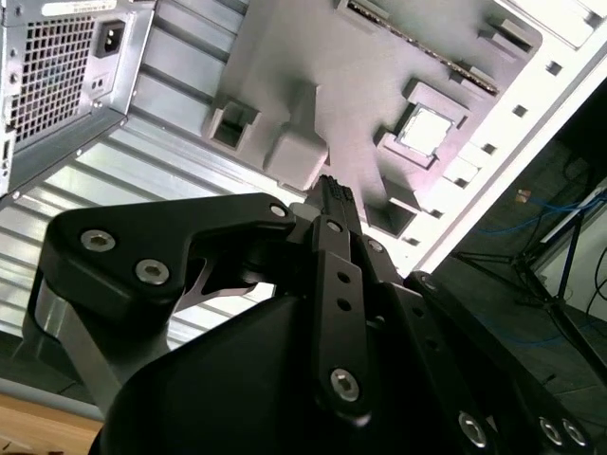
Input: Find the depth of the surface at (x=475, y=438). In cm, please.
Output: 6.4
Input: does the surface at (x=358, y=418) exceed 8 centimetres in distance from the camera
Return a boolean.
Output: false
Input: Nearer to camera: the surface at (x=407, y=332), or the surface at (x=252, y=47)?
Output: surface at (x=407, y=332)
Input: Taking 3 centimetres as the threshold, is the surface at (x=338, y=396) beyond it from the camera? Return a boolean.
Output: true
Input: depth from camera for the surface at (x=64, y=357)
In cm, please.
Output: 8.1
